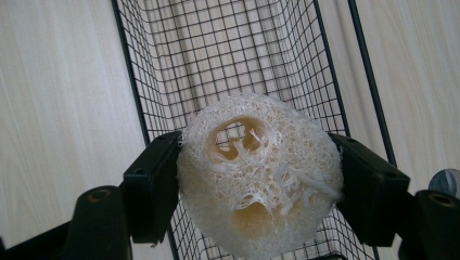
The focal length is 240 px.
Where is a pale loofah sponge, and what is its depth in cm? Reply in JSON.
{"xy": [260, 182], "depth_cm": 7.8}
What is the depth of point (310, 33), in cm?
25.0
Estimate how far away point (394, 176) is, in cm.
6.7
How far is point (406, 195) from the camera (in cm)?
6.5
